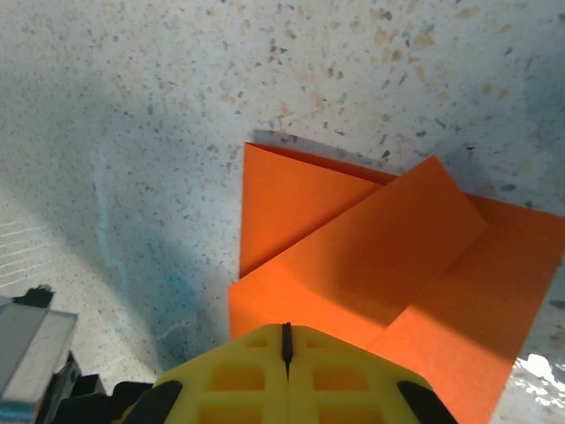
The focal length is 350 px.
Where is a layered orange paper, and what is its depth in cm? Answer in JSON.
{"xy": [426, 274], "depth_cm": 9.1}
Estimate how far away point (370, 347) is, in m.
0.109
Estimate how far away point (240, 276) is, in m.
0.144
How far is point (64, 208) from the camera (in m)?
0.256
